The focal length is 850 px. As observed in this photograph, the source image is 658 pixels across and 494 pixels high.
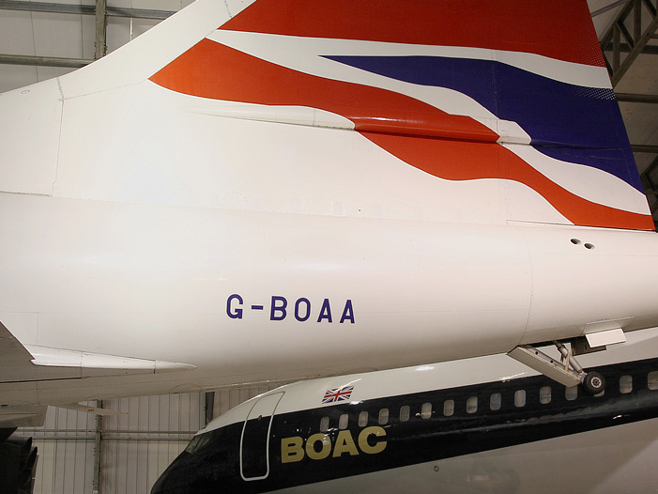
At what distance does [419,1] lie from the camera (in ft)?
19.7

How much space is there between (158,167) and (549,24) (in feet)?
10.1

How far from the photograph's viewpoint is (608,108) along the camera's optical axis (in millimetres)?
6085

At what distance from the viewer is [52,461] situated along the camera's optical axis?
842 inches

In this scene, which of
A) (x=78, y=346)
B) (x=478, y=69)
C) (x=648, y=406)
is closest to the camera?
(x=78, y=346)

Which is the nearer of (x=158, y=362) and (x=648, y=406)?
(x=158, y=362)

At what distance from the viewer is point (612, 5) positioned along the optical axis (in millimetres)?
14040

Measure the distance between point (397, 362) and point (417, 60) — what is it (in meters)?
2.09

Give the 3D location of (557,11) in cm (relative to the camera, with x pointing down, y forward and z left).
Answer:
(-176, 628, -171)

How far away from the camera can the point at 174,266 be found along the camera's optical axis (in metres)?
5.03

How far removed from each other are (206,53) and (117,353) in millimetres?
2044

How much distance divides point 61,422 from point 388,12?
1843cm

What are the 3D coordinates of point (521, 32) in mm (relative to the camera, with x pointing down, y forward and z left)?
(-1575, 6154, -1414)

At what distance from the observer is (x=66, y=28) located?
591 inches

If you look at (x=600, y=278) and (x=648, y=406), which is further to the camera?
(x=648, y=406)

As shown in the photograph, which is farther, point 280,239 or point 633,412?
point 633,412

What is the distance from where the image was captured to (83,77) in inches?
221

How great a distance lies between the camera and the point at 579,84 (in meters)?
6.10

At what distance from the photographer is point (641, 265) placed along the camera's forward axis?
17.5 feet

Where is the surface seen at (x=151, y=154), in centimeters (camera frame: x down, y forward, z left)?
(-58, 541, 111)

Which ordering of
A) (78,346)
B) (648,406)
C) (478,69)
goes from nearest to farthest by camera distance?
1. (78,346)
2. (478,69)
3. (648,406)

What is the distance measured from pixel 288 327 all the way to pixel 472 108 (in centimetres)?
203

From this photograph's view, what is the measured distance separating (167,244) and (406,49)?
84.7 inches
